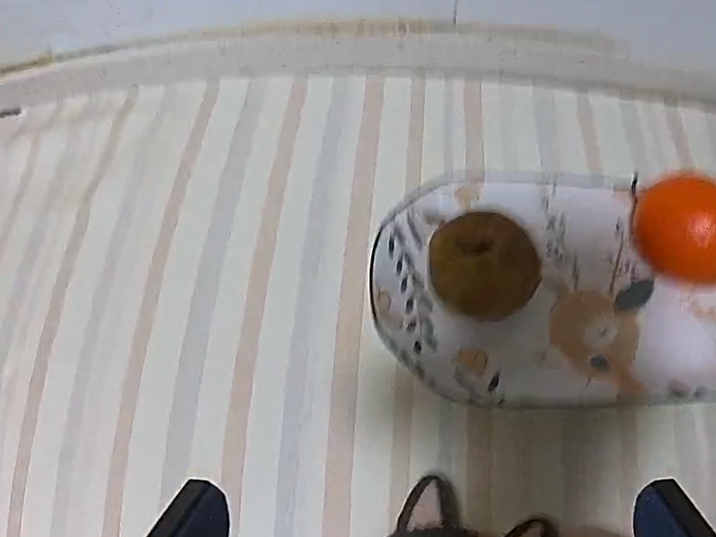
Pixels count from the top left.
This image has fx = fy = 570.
For a person standing opposite the camera and facing it, which side of the brown pear is the large orange located at [693, 226] on from their point of view, left or right? Format: JSON
Answer: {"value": "left"}
The arm sets a ruler down so it separates the large orange located at [693, 226] from the brown pear. Which side of the ruler is the large orange located at [693, 226] on in the image, left or right? Format: JSON
Answer: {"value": "right"}
